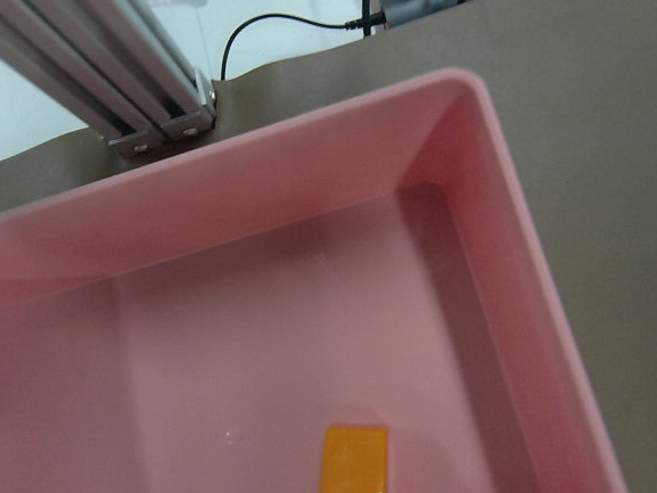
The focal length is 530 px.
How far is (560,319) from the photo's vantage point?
0.187 meters

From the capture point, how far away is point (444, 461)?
0.902 ft

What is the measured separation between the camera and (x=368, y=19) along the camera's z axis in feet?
1.408

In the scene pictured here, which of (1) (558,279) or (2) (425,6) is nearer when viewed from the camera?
(1) (558,279)

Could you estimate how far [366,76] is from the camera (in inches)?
12.99

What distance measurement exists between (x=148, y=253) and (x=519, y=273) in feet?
0.670

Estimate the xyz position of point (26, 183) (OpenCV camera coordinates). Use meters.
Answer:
(-0.202, -0.042, 0.350)

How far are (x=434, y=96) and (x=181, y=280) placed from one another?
184mm

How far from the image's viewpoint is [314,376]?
293 millimetres

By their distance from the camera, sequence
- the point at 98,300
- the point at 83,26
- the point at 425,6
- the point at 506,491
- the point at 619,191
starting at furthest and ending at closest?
the point at 425,6 > the point at 98,300 > the point at 619,191 > the point at 506,491 > the point at 83,26

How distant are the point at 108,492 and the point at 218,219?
0.550 feet

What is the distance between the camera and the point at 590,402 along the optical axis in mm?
180

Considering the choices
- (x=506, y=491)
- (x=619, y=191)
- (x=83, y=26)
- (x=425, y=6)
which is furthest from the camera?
(x=425, y=6)

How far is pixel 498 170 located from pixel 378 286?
0.114 m

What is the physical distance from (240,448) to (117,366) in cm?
8.9

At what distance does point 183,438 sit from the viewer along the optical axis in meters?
0.297

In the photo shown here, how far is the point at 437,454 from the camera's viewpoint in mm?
276

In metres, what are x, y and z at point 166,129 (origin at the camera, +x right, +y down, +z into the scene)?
(-0.098, -0.071, 0.319)

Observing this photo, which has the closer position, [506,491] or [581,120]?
[506,491]

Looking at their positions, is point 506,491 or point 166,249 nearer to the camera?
point 506,491

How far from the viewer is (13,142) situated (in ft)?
1.605

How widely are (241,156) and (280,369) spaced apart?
5.06 inches

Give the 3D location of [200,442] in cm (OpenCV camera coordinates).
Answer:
(-7.2, 11.0, 29.5)
